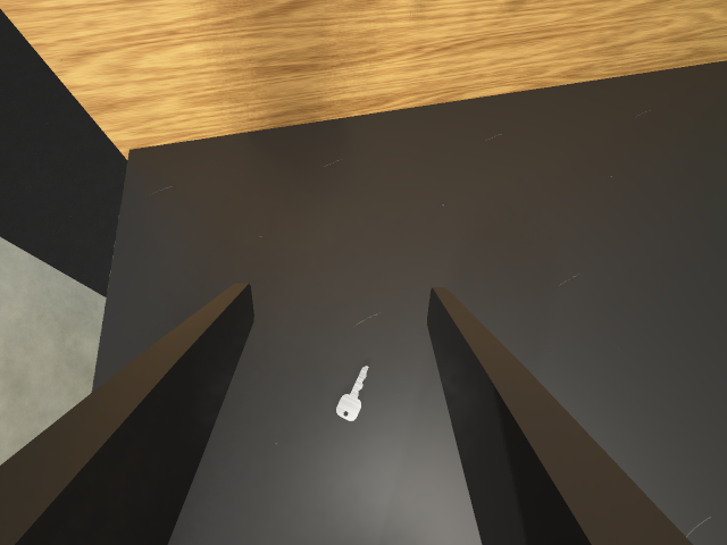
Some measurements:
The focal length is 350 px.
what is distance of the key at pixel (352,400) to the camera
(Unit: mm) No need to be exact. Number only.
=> 291
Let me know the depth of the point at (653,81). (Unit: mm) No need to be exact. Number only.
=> 478
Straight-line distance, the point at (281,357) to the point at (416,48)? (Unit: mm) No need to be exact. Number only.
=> 367
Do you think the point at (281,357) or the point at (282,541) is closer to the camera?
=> point at (282,541)
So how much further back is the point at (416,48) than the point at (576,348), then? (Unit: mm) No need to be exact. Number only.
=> 82
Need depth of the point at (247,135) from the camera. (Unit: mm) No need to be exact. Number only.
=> 442
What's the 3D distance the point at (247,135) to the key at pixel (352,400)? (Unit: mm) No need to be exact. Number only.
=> 350
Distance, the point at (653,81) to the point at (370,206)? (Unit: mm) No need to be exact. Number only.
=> 446
